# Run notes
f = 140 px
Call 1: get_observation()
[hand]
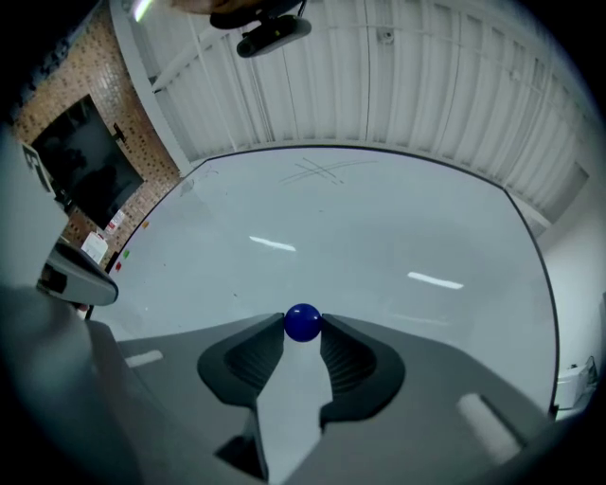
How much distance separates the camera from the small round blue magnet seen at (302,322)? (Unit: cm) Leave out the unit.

9.7

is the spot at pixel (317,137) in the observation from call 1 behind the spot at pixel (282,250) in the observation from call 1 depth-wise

Yes

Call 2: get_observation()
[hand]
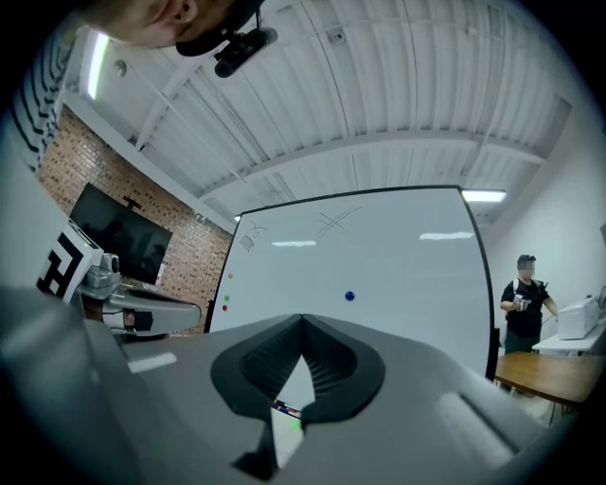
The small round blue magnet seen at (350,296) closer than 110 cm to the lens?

Yes

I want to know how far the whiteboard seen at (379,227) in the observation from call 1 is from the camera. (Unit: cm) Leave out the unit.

18.2

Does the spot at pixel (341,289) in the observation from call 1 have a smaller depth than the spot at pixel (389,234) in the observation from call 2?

Yes

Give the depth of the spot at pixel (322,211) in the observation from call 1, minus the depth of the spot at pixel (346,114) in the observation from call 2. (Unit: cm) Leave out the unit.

-94.9

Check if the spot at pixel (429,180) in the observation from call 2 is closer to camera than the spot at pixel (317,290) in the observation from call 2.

No

